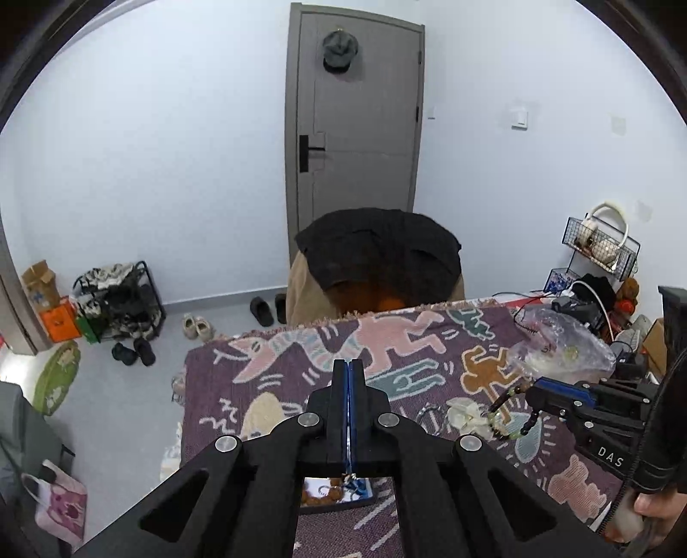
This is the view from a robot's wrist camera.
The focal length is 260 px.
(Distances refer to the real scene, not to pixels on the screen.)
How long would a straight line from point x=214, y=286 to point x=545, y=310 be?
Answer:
about 184.1 centimeters
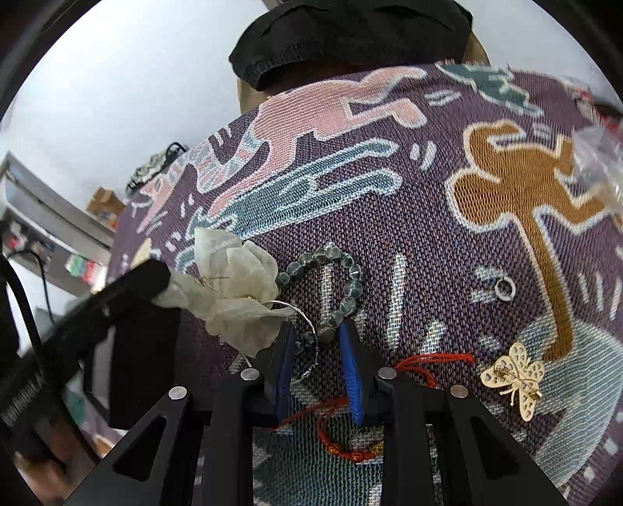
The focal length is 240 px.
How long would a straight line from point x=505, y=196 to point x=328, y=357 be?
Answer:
about 15.1 centimeters
